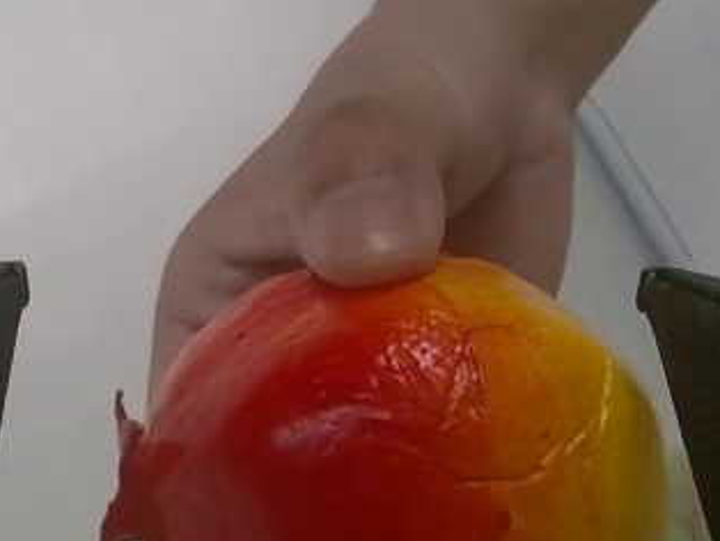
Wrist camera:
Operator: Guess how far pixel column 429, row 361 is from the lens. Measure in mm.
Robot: about 95 mm
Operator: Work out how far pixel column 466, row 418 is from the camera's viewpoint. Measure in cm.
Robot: about 9.2 cm
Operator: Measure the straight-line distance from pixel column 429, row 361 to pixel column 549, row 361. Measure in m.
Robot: about 0.014 m
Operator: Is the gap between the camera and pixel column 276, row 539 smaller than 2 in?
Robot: no
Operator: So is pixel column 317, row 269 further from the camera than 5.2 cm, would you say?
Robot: yes
